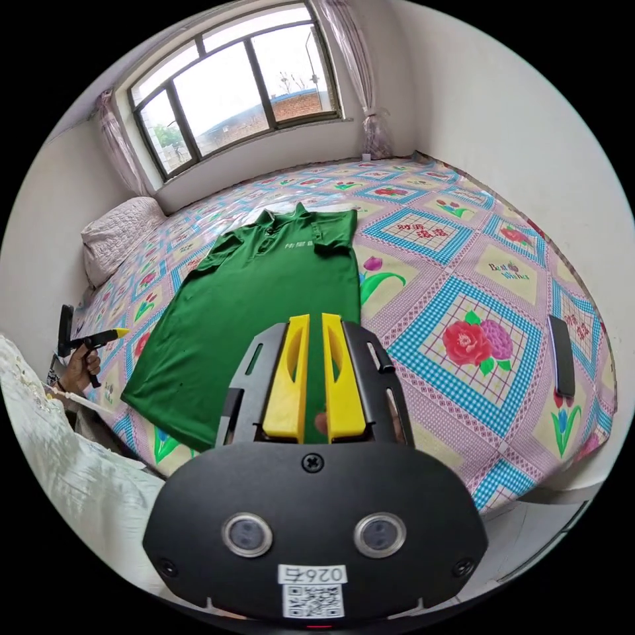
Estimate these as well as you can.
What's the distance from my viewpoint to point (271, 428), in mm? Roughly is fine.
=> ~61 millimetres
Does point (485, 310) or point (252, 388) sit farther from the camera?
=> Point (485, 310)
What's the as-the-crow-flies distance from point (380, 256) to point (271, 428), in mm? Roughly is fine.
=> ~462 millimetres
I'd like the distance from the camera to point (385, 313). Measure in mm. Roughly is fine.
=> ~340 millimetres
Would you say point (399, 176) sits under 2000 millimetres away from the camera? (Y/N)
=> Y
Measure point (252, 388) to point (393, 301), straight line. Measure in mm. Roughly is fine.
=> ~337 millimetres
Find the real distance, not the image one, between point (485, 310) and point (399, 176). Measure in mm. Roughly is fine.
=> ~1038 millimetres
